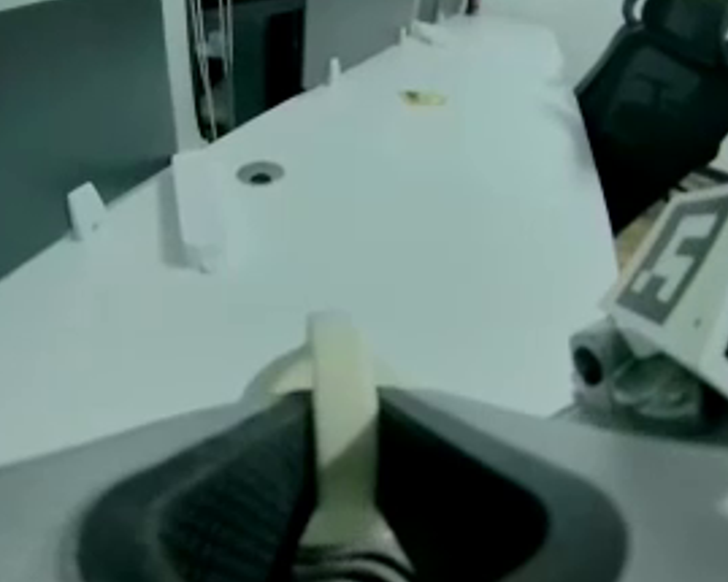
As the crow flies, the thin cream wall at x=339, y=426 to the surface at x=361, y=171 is 51.1 centimetres.
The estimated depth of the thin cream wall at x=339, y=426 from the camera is 11.0 centimetres.
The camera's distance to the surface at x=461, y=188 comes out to 57.6 centimetres.
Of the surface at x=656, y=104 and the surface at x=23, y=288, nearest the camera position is the surface at x=23, y=288.
